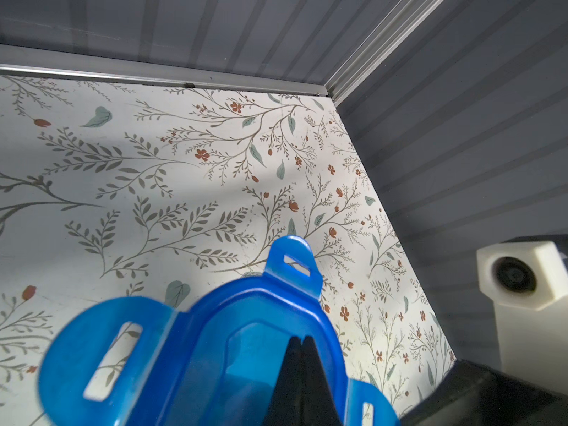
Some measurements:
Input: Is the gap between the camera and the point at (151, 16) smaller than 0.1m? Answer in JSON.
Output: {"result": false}
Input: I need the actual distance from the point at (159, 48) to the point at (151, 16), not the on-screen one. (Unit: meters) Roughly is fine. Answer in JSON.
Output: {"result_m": 0.04}
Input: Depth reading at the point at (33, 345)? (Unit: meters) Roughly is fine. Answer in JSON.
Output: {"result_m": 0.16}
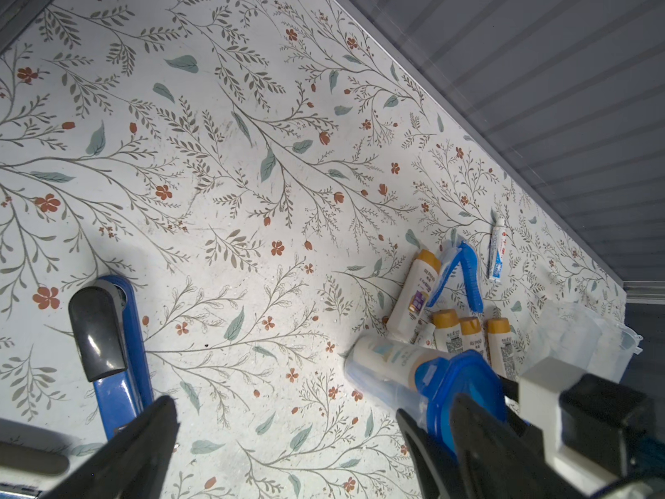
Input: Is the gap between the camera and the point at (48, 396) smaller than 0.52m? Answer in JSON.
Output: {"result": true}
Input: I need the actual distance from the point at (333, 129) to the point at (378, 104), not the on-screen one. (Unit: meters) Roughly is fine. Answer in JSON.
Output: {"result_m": 0.09}
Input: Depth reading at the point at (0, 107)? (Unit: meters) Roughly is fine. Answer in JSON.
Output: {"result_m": 0.21}
